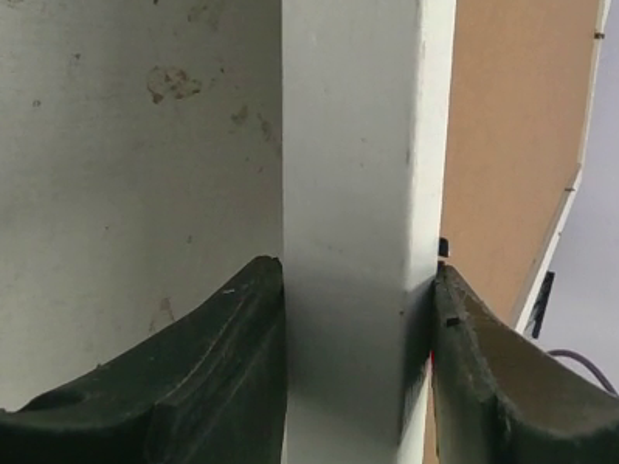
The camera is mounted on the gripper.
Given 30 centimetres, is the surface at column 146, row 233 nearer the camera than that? yes
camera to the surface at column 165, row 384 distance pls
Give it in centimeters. 8.3 centimetres
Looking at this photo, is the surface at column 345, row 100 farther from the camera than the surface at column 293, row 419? no
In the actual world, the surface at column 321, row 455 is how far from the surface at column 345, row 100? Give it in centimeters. 7.4 centimetres
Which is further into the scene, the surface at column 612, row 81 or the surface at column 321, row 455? the surface at column 612, row 81
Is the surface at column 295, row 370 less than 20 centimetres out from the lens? yes
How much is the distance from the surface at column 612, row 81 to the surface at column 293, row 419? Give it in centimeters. 73.0 centimetres
